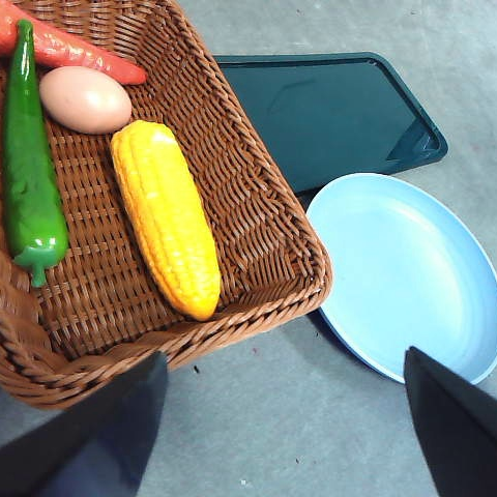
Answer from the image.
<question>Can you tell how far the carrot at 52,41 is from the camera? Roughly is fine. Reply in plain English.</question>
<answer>I'd say 0.32 m.</answer>
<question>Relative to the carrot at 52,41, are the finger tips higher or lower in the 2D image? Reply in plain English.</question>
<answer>The finger tips are lower in the 2D image.</answer>
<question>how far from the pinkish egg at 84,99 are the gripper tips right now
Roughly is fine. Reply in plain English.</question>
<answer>Something like 0.27 m.</answer>
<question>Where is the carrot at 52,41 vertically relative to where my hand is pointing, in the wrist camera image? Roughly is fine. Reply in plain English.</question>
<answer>Looks like 0.09 m up.</answer>
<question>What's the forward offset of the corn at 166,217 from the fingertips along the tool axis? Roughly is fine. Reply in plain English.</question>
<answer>Close to 0.17 m.</answer>
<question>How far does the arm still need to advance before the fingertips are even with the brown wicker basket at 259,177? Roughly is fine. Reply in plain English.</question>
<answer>Estimated 0.23 m.</answer>
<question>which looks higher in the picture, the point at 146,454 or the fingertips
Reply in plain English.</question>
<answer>In the picture, the fingertips appear higher than the point at 146,454.</answer>
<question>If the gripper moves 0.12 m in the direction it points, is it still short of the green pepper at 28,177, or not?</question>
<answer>yes</answer>
